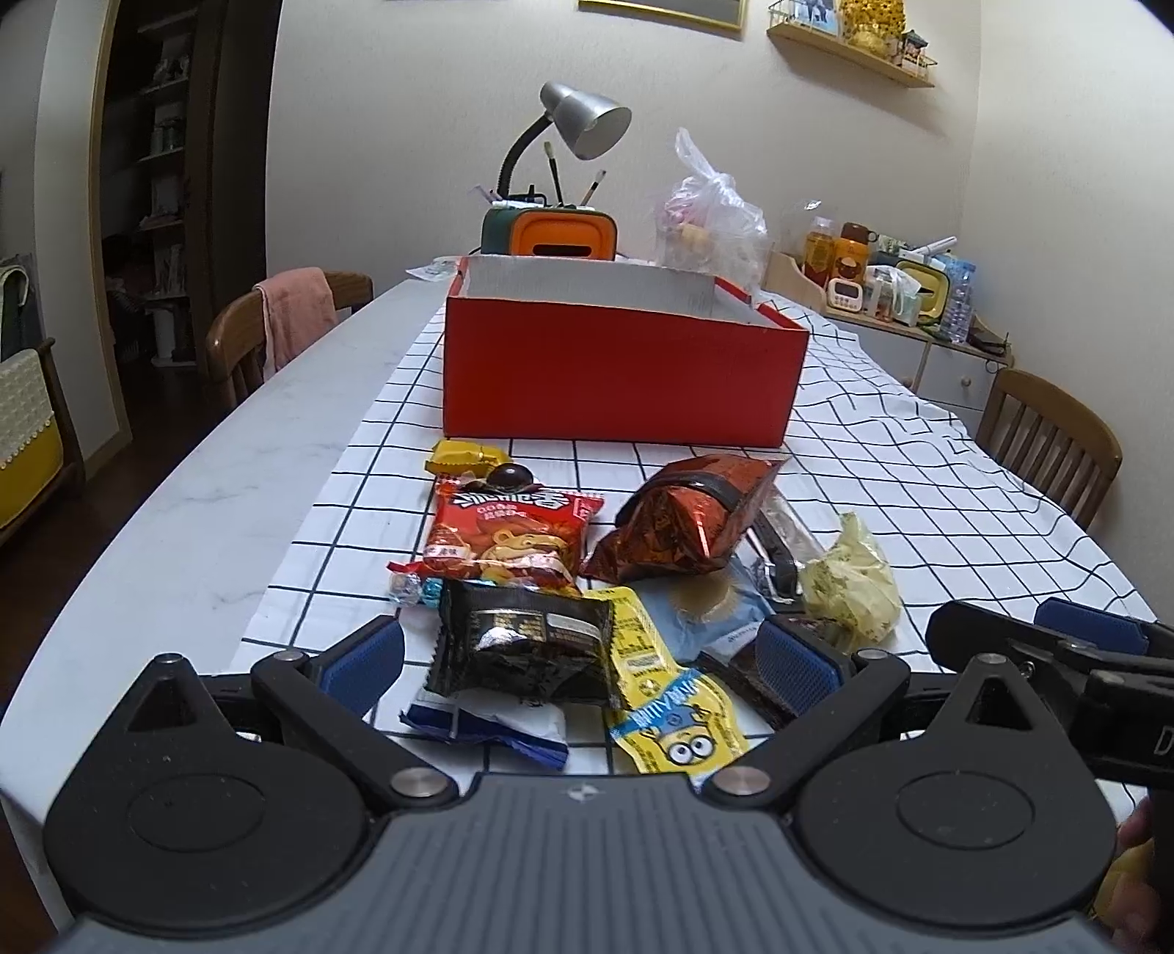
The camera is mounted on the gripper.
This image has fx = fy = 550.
For my lab report, what is the width of the black packet at (515, 641)? 0.041 m.
When you look at this picture and think about how far things are from the camera, which would you say is nearer, the red box or the black packet at (515, 641)? The black packet.
Give the true size of the black packet at (515, 641) along its longest axis. 0.063 m.
